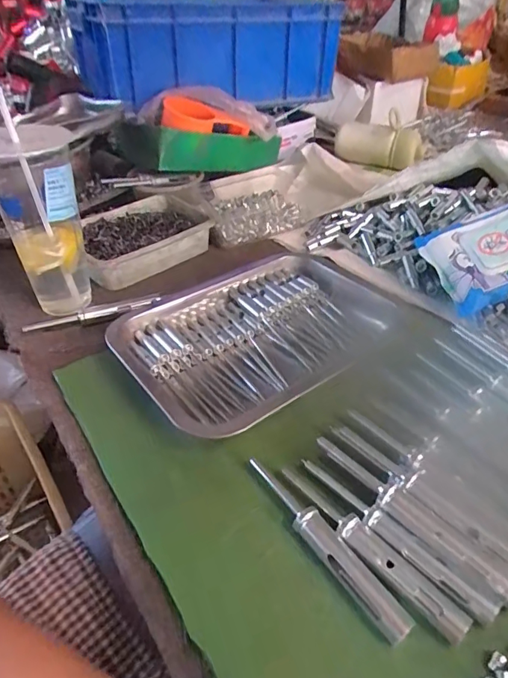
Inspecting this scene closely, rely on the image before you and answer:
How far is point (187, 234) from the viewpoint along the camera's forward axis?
60.3cm

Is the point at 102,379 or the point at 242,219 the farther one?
the point at 242,219

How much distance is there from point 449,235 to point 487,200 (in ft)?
0.39

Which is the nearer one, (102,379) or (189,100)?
(102,379)

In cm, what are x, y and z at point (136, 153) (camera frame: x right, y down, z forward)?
(-20.9, -33.0, 84.1)

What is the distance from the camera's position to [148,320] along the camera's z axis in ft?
1.57

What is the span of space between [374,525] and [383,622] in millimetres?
58

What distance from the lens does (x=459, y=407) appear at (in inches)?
14.50

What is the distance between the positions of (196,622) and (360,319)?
0.30 metres

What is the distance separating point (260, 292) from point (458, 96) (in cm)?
89.1

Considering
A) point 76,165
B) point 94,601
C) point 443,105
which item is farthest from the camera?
point 443,105

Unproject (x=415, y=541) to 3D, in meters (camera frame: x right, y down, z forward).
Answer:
(0.103, 0.130, 0.302)

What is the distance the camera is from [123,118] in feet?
2.34

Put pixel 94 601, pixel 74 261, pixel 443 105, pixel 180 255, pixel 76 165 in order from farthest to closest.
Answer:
pixel 443 105, pixel 76 165, pixel 180 255, pixel 74 261, pixel 94 601

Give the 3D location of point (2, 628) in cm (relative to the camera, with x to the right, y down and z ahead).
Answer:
(-11.8, 13.5, 22.0)

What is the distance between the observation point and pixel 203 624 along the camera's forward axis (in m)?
0.28

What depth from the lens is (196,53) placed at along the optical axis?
0.74 metres

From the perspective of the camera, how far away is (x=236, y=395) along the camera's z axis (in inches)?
16.59

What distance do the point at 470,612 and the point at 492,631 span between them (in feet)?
0.06

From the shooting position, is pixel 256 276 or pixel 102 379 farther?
pixel 256 276

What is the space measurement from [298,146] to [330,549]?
2.344 ft

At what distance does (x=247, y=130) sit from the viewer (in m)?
0.73

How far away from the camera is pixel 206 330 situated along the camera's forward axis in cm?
47.5
